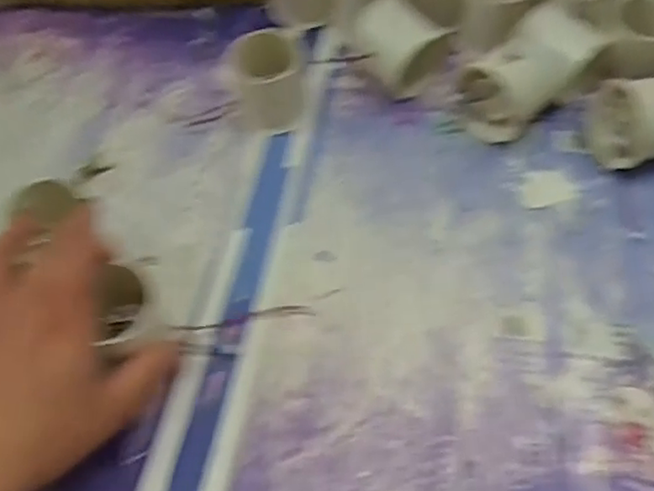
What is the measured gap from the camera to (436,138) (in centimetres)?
46.6

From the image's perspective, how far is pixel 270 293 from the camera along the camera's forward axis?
0.405 metres

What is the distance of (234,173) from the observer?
18.24 inches

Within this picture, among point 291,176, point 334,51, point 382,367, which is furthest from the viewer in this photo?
point 334,51

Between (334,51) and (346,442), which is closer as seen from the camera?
(346,442)

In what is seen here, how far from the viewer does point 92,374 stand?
0.321 m

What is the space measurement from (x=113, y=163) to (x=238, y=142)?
3.53 inches

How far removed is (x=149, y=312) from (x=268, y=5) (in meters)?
0.311

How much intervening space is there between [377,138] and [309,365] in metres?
0.177

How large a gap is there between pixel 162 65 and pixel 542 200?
0.310m

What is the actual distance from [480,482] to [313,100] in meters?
0.288

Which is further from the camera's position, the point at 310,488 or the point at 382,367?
the point at 382,367

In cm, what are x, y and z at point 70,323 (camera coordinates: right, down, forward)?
(-12.2, 3.7, 31.5)

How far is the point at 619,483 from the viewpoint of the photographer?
329mm

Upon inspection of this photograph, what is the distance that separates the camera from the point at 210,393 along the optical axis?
0.366 m

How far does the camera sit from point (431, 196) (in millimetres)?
443

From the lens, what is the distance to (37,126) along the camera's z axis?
499mm

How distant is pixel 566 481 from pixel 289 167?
0.855 ft

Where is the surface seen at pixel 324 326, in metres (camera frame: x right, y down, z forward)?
(-0.001, 0.048, 0.388)

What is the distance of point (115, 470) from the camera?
0.339 metres

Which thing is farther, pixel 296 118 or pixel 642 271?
pixel 296 118

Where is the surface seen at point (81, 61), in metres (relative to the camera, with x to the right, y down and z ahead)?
(-0.202, -0.151, 0.545)

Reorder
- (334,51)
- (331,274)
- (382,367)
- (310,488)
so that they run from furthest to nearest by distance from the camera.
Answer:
1. (334,51)
2. (331,274)
3. (382,367)
4. (310,488)
